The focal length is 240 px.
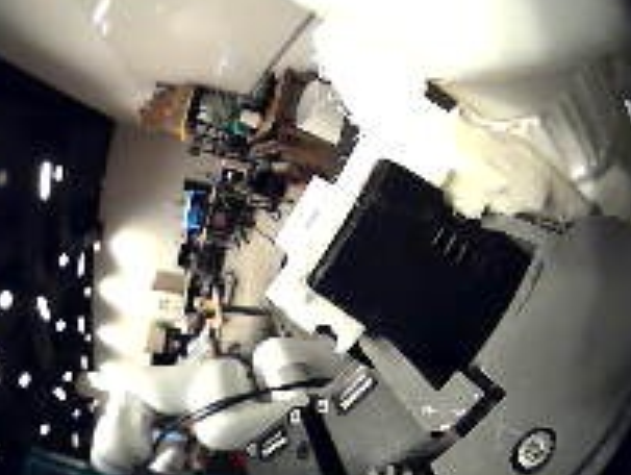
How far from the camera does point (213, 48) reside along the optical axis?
1152 millimetres

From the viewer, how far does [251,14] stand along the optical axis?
825 millimetres

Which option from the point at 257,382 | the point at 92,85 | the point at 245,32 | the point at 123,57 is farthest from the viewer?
the point at 92,85

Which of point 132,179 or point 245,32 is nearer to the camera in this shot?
point 245,32

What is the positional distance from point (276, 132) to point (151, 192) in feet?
16.982

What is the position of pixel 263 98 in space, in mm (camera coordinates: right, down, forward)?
(-312, -941, 1415)

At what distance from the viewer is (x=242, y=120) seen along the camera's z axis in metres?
1.434

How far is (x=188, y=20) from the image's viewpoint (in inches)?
33.52

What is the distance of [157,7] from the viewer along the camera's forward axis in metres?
0.708

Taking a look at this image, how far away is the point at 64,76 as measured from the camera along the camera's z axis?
1511 millimetres

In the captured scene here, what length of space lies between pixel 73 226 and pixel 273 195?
184.36 inches

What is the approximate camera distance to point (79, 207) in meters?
3.589

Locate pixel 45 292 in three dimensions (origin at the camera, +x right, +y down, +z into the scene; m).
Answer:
(-5.096, 1.304, 2.636)

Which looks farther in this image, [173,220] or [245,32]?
[173,220]

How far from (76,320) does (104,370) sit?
2044mm

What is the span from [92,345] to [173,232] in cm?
435.0

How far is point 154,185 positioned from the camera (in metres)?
4.879

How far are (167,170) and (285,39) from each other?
5301 millimetres

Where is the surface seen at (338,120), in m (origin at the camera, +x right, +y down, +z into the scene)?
(0.145, -0.608, 1.179)

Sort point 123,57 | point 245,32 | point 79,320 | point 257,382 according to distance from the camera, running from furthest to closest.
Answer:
point 79,320 → point 123,57 → point 245,32 → point 257,382

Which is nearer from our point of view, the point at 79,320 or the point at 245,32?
the point at 245,32

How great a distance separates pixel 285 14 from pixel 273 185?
98.34 inches

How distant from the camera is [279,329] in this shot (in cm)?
255.0
